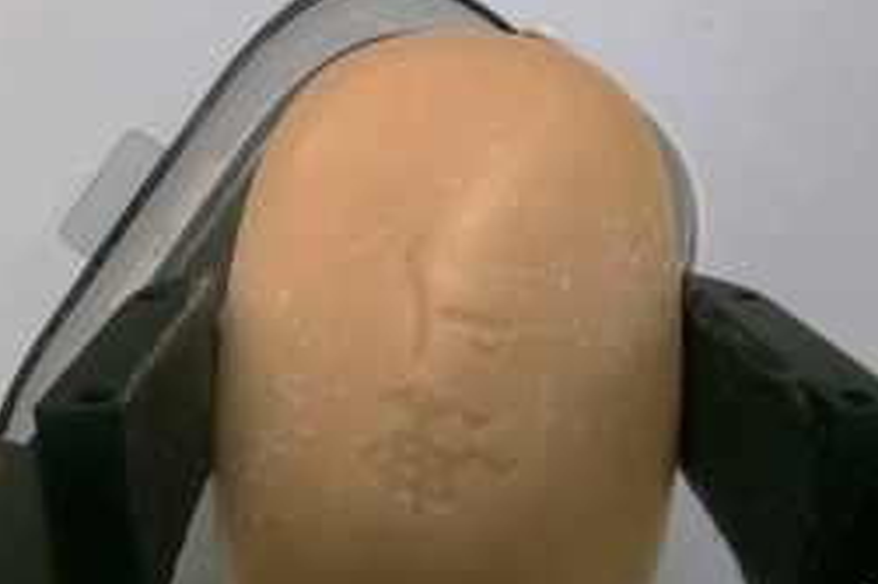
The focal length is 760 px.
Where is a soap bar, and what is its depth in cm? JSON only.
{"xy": [449, 354], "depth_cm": 7.8}
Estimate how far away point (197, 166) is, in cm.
11.6
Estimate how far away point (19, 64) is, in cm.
18.6
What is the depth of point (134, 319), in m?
0.088
